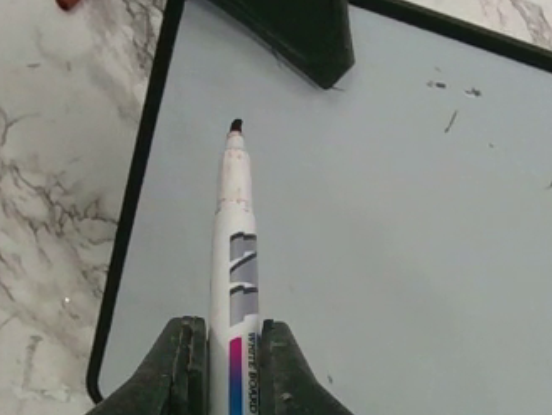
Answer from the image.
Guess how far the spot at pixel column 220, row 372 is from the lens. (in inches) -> approx. 4.3 in
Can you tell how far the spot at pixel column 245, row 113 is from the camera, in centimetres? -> approx. 24.8 cm
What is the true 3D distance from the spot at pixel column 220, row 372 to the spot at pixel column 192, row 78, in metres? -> approx. 0.154 m
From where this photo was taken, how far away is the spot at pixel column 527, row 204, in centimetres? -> approx. 24.5 cm
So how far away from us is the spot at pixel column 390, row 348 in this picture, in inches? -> approx. 11.2 in
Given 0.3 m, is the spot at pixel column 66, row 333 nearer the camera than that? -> nope
